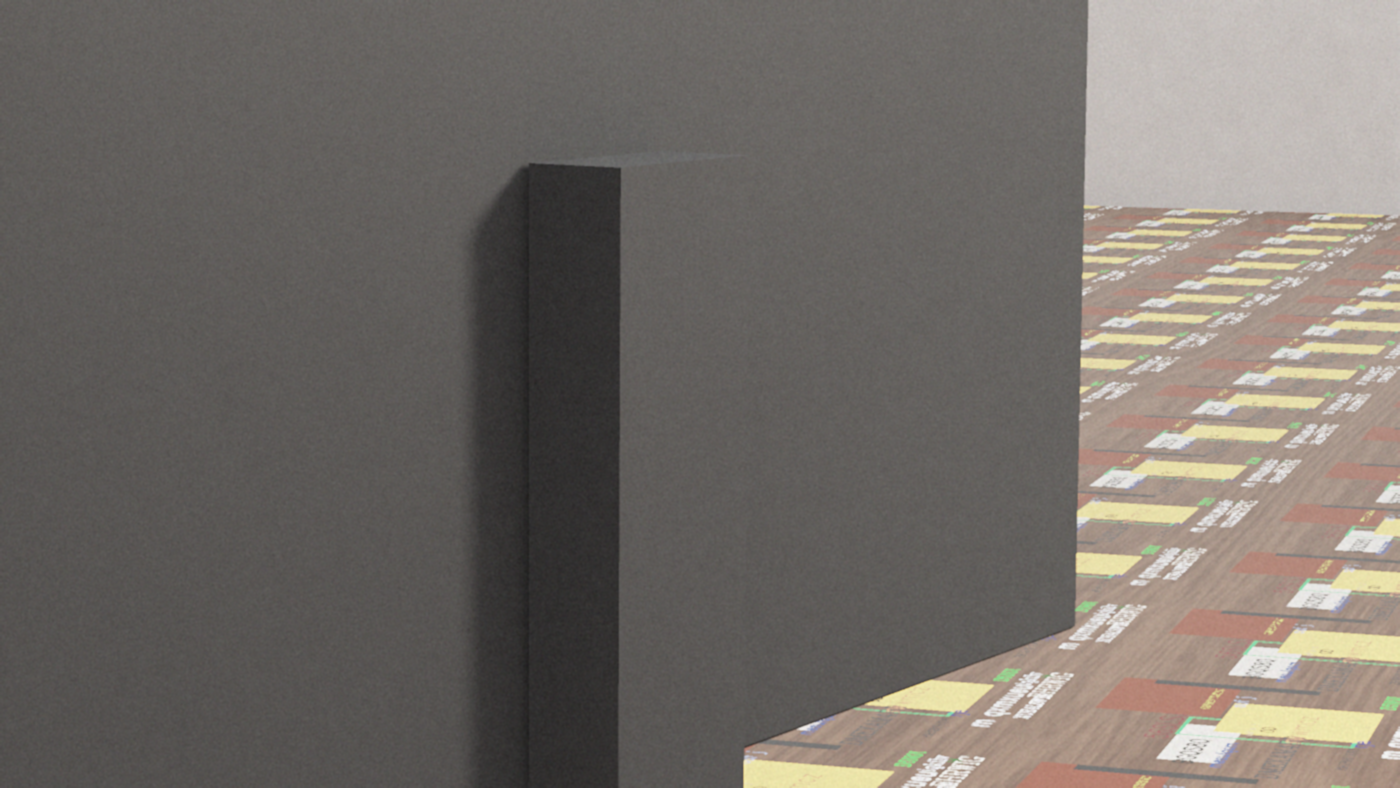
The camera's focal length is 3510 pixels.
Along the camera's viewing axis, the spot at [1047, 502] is 1.038 meters out.
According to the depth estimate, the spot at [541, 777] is 0.814 meters from the camera.
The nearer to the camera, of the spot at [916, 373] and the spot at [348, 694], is the spot at [348, 694].
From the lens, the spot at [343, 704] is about 0.756 meters away.
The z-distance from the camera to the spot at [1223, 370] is 2.691 meters.
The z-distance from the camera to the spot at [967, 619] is 1.000 meters.
